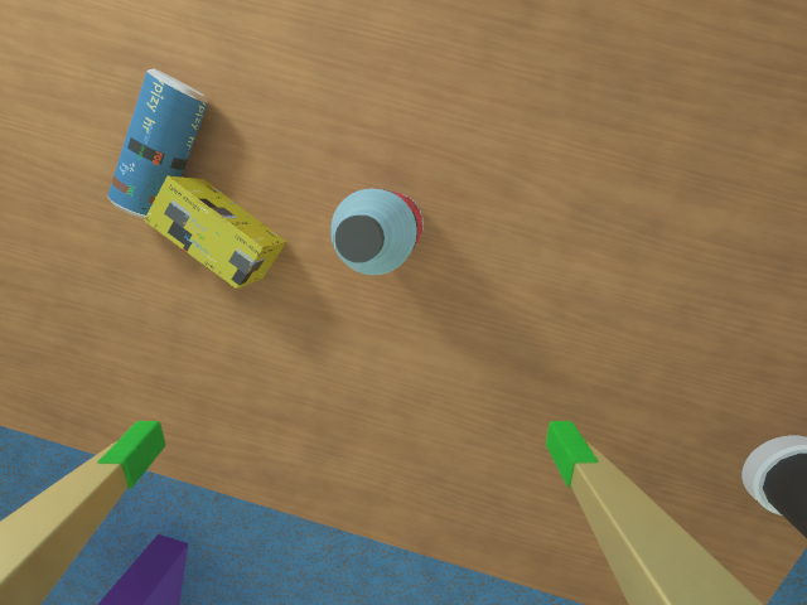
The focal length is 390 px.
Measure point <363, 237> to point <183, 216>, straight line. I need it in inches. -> 9 in
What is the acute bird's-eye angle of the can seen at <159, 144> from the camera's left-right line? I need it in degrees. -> 61°
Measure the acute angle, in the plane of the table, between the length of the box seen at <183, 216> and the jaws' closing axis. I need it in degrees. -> 36°
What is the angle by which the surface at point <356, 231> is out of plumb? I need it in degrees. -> 90°
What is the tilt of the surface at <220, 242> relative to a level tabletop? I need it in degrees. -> 0°
